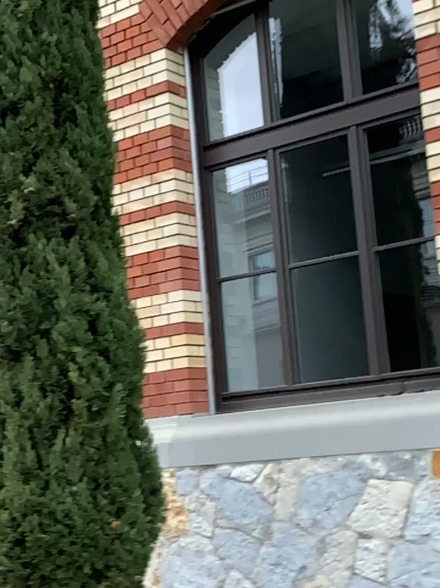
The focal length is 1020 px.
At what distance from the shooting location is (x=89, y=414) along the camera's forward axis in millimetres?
4617

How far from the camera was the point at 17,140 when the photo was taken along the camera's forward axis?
4.66 metres

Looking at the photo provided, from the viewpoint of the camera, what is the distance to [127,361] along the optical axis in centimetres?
474

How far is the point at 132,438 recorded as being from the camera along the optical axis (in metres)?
4.78

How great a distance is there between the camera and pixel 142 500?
4824 millimetres

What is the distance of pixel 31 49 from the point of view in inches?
188

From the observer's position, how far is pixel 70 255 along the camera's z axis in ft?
15.2

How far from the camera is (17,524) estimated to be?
4510 millimetres
